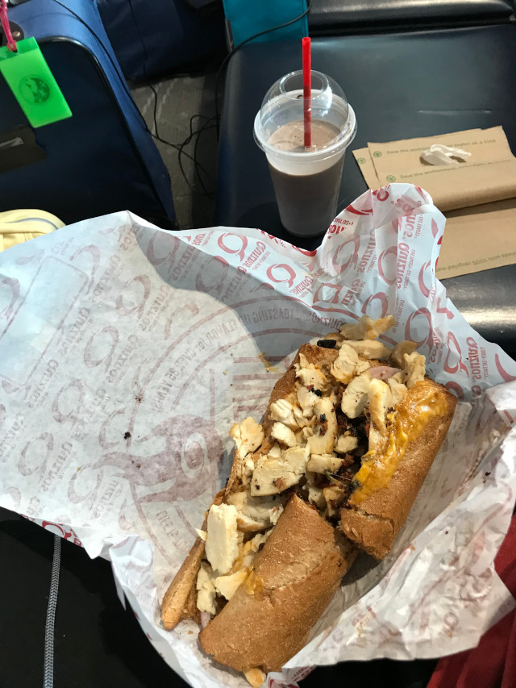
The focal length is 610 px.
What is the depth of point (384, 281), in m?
0.56
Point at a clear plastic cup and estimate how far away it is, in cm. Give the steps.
Pixel: (297, 162)
Edges: (301, 70), (307, 235)
Span in the image = √((307 − 301)² + (235 − 70)²) = 165 px
Actual span ≈ 16.2 cm
Distance from the camera = focal length × actual span ÷ span in the image = 610 × 16.2 ÷ 165 = 59.9 cm
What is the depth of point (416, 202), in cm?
52.4
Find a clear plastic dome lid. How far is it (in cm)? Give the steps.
Pixel: (291, 115)
Edges: (255, 121), (351, 111)
Span in the image = √((351 − 255)² + (121 − 111)²) = 97 px
Actual span ≈ 9.5 cm
Distance from the camera = focal length × actual span ÷ span in the image = 610 × 9.5 ÷ 97 = 59.7 cm
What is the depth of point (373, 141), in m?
0.76
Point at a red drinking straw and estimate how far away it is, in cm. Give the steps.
Pixel: (307, 91)
Edges: (306, 37), (308, 148)
Span in the image = √((308 − 306)² + (148 − 37)²) = 111 px
Actual span ≈ 9.7 cm
Distance from the camera = focal length × actual span ÷ span in the image = 610 × 9.7 ÷ 111 = 53.3 cm
